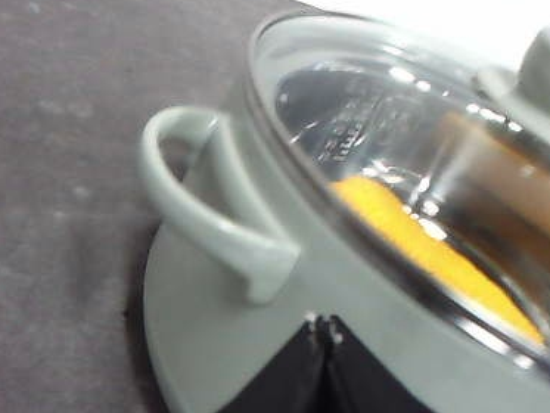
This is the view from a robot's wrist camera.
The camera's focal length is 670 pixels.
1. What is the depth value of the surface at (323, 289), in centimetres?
20.2 cm.
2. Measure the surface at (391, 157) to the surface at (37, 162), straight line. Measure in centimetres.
It comes to 19.7 cm.
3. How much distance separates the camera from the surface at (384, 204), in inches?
It's 12.1 in away.
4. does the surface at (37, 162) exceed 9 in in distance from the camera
Yes
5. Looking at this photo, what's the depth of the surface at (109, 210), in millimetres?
372 mm from the camera.
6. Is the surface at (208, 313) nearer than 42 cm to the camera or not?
Yes
